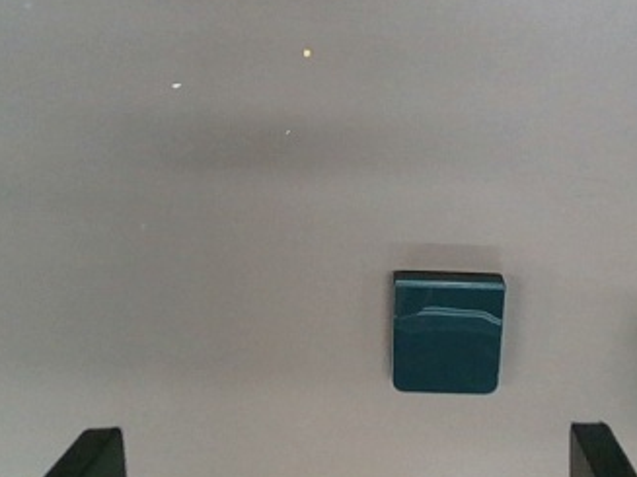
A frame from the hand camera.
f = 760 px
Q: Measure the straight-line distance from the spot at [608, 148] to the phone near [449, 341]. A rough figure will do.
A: Measured point to point, the spot at [608, 148] and the phone near [449, 341] are 16 centimeters apart.
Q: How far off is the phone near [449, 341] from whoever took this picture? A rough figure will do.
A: The image puts the phone near [449, 341] at a depth of 50 centimeters.
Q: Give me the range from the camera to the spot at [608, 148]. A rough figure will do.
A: The image puts the spot at [608, 148] at a depth of 44 centimeters.
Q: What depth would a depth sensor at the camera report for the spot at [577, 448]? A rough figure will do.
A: Judging by eye, the spot at [577, 448] is 14 centimeters from the camera.
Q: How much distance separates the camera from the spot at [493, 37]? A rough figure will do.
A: The image puts the spot at [493, 37] at a depth of 42 centimeters.
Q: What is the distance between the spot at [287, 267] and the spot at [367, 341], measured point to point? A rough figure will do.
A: The segment joining the spot at [287, 267] and the spot at [367, 341] has a length of 8 centimeters.
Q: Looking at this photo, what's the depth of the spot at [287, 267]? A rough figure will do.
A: Relative to the camera, the spot at [287, 267] sits at a depth of 50 centimeters.
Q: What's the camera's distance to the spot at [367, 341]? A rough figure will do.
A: The distance between the lens and the spot at [367, 341] is 52 centimeters.
